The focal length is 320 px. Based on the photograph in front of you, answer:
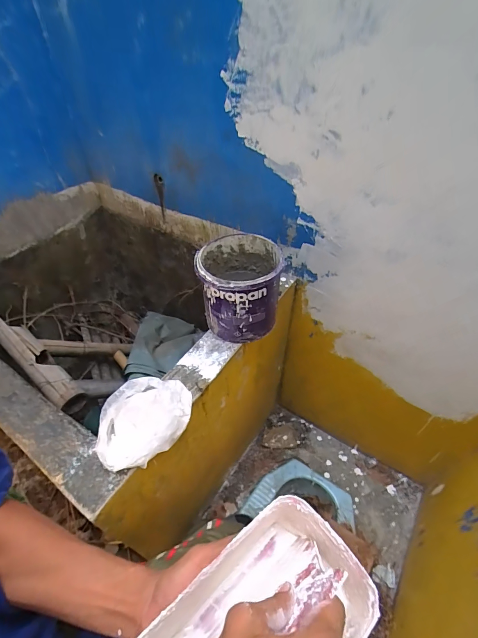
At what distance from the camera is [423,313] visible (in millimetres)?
743

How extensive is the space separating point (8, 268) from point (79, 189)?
0.367 m

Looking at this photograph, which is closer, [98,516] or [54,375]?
[98,516]

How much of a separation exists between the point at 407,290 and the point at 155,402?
1.953ft

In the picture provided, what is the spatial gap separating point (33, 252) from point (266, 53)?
0.901 meters

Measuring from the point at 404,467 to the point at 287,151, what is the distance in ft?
3.749

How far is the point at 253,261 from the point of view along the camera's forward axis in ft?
2.636

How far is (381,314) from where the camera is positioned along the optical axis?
0.821 meters

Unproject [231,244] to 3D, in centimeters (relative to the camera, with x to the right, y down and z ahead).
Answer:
(-1.8, -18.0, 77.4)

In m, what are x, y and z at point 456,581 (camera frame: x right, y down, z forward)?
(0.486, 0.586, 0.723)

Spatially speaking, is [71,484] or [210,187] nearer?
[71,484]

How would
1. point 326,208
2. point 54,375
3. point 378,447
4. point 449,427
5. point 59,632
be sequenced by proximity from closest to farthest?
point 59,632, point 326,208, point 54,375, point 449,427, point 378,447

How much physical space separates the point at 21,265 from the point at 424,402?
1325 millimetres

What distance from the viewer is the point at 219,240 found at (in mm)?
748

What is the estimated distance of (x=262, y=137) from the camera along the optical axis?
2.384 ft

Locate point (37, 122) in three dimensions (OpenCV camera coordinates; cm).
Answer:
(-54.3, -52.9, 85.4)

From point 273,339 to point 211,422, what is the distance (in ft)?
1.037

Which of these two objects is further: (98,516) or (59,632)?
(98,516)

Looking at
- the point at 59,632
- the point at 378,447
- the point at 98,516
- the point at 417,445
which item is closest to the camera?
the point at 59,632

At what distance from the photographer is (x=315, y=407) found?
4.383 ft

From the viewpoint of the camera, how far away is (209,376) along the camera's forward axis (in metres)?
0.704

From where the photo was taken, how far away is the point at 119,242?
129.5 centimetres

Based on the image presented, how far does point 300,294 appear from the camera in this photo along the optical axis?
957mm
